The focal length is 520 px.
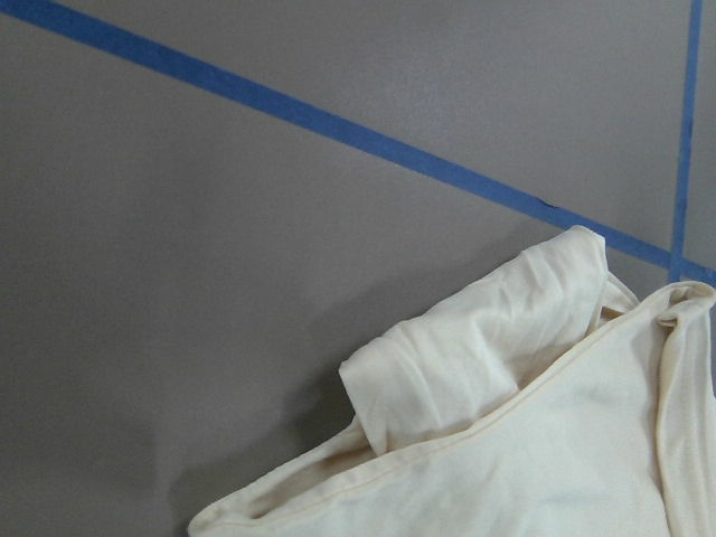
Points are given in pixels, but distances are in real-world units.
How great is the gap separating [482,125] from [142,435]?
185 mm

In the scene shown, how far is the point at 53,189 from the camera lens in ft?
0.532

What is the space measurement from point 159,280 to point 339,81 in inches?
4.06

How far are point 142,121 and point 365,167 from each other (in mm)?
83

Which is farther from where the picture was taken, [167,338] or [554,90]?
[554,90]

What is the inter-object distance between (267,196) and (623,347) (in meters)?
0.172

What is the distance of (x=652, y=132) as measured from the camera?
28.4 cm

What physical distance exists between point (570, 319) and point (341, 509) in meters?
0.122

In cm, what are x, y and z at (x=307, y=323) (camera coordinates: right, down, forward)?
(-1.9, 1.9, 19.3)

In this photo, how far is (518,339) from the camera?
0.207 meters

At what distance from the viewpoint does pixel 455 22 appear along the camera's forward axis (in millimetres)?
232

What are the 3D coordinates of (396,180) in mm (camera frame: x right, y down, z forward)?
(16, -37, 213)

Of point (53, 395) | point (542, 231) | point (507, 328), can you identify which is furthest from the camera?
point (542, 231)

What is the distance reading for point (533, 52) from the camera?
0.251 m

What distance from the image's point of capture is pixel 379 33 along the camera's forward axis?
215 millimetres

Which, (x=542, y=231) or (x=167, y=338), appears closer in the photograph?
(x=167, y=338)

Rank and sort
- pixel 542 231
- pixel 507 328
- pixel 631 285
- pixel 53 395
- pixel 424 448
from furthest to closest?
pixel 631 285
pixel 542 231
pixel 507 328
pixel 424 448
pixel 53 395

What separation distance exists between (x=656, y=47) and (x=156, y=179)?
10.95 inches

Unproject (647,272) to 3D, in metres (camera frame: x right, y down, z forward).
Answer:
(0.152, 0.000, 0.274)

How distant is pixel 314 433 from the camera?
0.629 feet

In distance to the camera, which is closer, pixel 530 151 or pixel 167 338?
pixel 167 338

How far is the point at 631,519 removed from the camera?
237 mm

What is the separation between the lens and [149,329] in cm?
17.1
